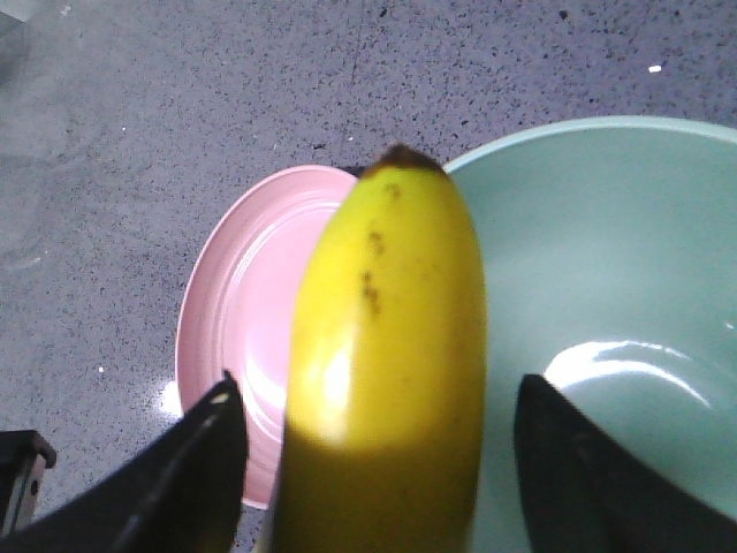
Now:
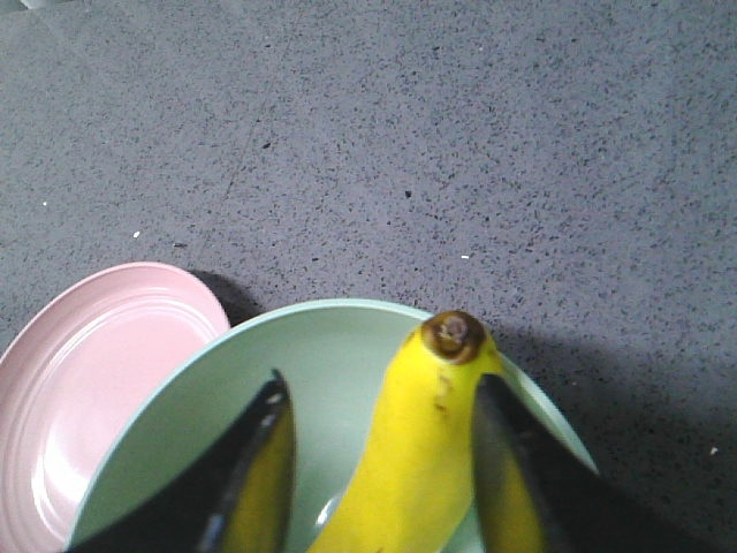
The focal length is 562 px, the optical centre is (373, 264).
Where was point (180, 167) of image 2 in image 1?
[299, 66]
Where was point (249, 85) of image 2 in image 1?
out of view
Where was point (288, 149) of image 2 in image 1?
[407, 9]
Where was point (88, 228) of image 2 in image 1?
[229, 153]
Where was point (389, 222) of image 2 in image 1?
[546, 55]
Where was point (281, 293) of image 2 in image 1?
hidden
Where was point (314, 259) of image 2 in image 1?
[464, 123]
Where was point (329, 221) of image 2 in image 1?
[472, 75]
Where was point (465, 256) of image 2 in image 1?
[655, 67]
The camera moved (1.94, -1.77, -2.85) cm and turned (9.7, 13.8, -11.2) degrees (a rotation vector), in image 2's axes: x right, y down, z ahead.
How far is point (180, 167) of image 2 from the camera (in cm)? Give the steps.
Same point in image 1: (299, 66)
Lens distortion: small
With the camera's turn undone = (299, 66) rotated by (-9.7, -13.8, 11.2) degrees = (194, 136)
Parallax in y = 136 - 167 = -31 px
Pixels from centre = 136 - 264 = -128 px
Depth = (focal length * move down - pixels from centre * move ahead) / parallax = (562 * (-1.77) - (-128) * (-2.85)) / (-31) = (-994.74 - 364.8) / (-31) = -1359.54 / (-31) = 43.9 cm
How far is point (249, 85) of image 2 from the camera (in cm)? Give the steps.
Same point in image 1: out of view, so can't triangulate
Depth ~ 46.4 cm
